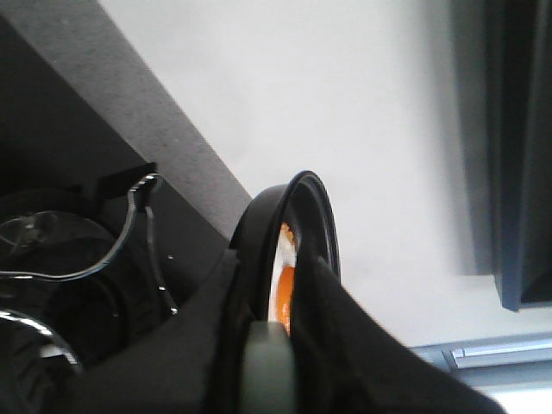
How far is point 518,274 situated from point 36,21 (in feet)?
2.190

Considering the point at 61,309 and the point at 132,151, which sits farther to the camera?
the point at 132,151

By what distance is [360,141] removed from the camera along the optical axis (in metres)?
0.497

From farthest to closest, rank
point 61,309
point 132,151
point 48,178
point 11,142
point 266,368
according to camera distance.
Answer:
point 132,151 → point 48,178 → point 11,142 → point 61,309 → point 266,368

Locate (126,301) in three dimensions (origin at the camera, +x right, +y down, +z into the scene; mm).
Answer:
(-98, 74, 277)

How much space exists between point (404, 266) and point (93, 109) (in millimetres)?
604

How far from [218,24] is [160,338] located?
356 mm

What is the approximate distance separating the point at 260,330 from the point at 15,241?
0.196 metres

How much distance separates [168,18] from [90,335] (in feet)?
0.895

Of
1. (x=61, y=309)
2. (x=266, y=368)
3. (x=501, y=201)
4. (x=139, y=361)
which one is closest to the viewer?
(x=139, y=361)

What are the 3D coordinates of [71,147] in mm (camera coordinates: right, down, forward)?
(-148, -29, 307)

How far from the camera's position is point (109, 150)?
1.126ft

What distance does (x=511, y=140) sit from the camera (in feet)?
1.308

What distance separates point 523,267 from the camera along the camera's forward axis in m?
0.634

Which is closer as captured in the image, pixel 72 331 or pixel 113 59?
pixel 72 331

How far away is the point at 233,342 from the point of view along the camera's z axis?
0.088 m

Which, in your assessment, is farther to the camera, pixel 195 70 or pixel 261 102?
pixel 261 102

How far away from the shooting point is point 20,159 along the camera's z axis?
267mm

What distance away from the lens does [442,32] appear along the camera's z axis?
37.7 cm

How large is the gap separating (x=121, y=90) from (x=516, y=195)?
421 millimetres

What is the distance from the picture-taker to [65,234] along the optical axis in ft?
0.878

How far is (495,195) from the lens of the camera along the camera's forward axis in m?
0.519

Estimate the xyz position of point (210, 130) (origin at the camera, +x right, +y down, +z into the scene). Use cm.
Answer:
(-7.8, -6.7, 49.5)
